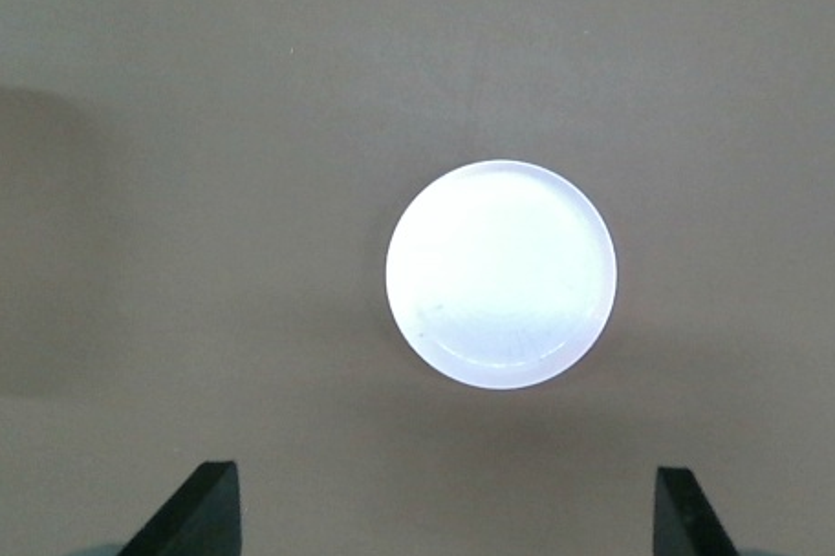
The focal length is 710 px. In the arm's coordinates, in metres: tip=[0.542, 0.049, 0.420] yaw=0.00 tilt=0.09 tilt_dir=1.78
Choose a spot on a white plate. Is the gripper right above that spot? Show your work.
White plate: pixel (502, 277)
Where the gripper would land: (492, 283)
Gap right in the picture ~ 0.008 m
Gap up in the picture ~ 0.005 m
Picture right, in the arm's axes = (cos(yaw), sin(yaw)) = (cos(0.00), sin(0.00)) = (1.000, 0.000)
Picture up, in the arm's axes = (-sin(yaw), cos(yaw)) = (0.000, 1.000)
Move = gap right * picture right + gap up * picture up = 0.008 * (1.000, 0.000) + 0.005 * (0.000, 1.000) = (0.008, 0.005) m
Goal = tip + move = (0.542, 0.049) + (0.008, 0.005) = (0.550, 0.054) m
Distance to move = sqrt(0.008**2 + 0.005**2) = 0.009 m
Lined up (within 0.02 m)? 0.009 < 0.02, so yes
